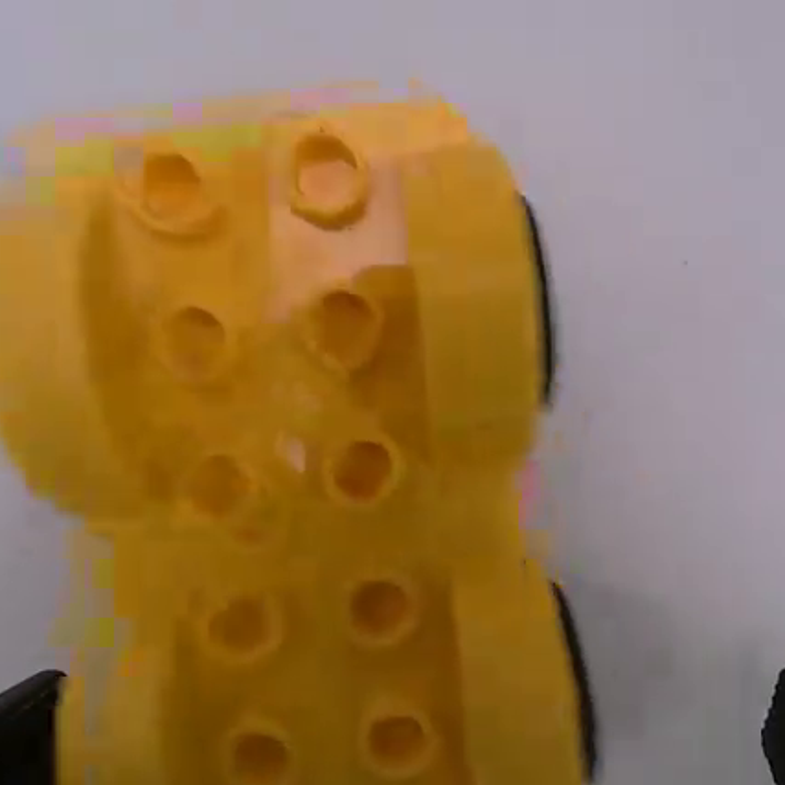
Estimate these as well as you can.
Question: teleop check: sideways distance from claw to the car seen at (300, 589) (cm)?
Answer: left by 1.4 cm

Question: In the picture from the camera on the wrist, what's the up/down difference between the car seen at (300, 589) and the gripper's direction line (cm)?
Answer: up by 2.5 cm

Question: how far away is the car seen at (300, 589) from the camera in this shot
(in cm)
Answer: 7.8 cm

